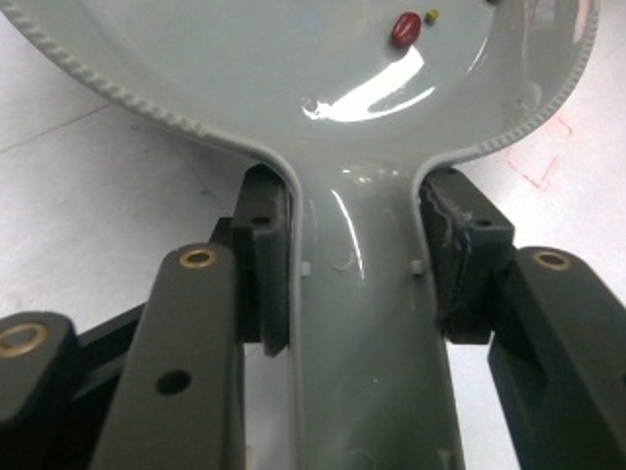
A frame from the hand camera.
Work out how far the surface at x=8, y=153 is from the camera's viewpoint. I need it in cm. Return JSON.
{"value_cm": 13}
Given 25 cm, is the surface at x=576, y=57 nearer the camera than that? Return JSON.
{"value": true}
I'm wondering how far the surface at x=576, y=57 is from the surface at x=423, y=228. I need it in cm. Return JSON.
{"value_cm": 6}
